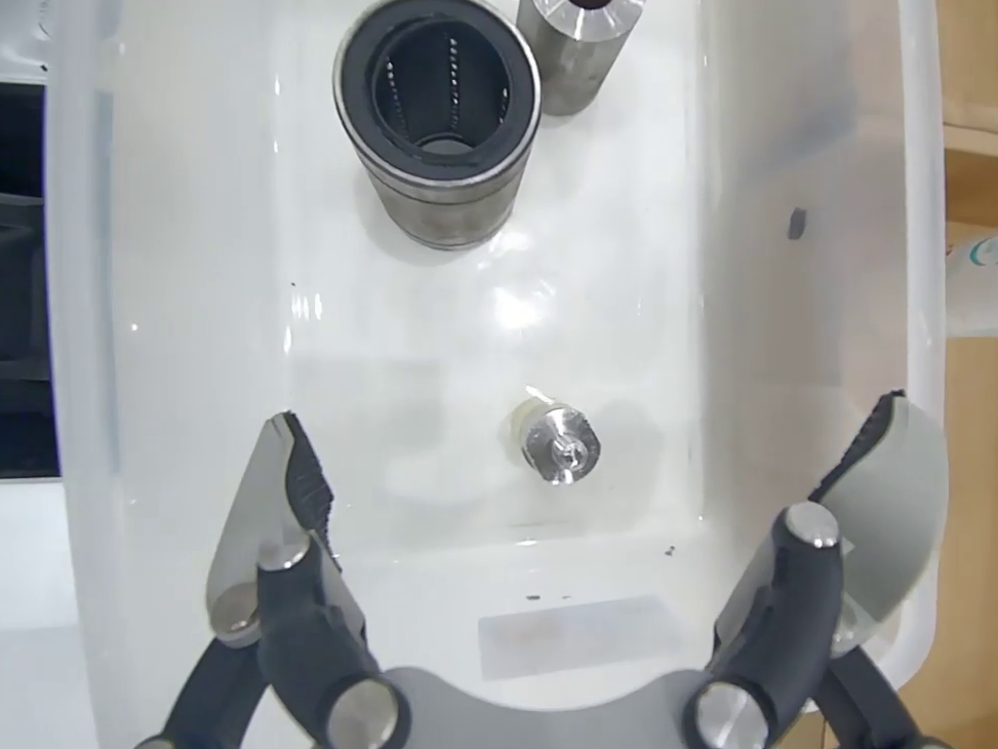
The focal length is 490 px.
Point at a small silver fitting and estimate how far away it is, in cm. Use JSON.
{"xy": [555, 443], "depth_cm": 15.9}
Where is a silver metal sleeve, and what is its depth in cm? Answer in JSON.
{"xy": [577, 15], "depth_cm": 14.3}
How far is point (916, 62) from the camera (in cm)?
11.6
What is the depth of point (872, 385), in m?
0.134
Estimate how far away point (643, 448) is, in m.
0.213
